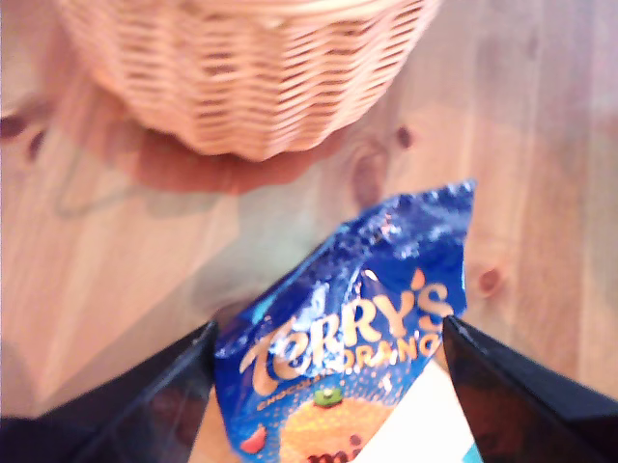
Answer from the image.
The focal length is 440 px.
Operator: Has the spot at pixel (494, 190) got more than 630mm of space between it and the camera? Return a boolean.
Robot: False
Operator: From this vantage point, how far off is the spot at pixel (24, 105)? (in millimetres) No need to be exact. Digits only.
Robot: 220
Operator: Between the spot at pixel (13, 122) and the spot at pixel (30, 261), what's the distance? (in millimetres) No need to be exact. Digits only.
Robot: 71
Operator: i need the depth for the spot at pixel (166, 112)
(in millimetres) No need to be exact. Digits only.
Robot: 185
Operator: Give the depth of the spot at pixel (30, 261) relative to the camera. (in millimetres) No need to be exact. Digits only.
Robot: 206
Operator: depth of the spot at pixel (336, 94)
(in millimetres) No need to be exact. Digits only.
Robot: 177
